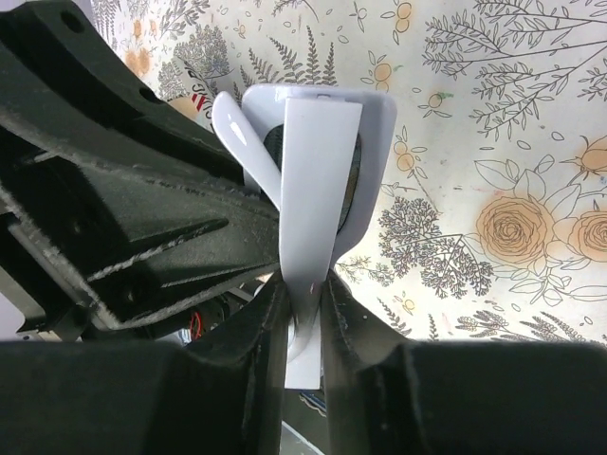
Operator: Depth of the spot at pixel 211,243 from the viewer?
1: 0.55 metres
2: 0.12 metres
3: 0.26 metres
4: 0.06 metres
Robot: 2
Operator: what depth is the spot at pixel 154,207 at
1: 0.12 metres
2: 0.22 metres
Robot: 1
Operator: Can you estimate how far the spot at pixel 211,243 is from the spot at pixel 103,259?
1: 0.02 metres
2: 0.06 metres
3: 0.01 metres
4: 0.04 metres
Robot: 4
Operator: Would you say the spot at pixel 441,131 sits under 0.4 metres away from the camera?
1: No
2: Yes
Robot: 2
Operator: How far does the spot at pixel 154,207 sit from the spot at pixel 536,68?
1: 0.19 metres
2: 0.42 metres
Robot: 1
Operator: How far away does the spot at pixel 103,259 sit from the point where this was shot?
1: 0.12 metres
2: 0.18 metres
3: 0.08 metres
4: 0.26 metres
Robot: 1
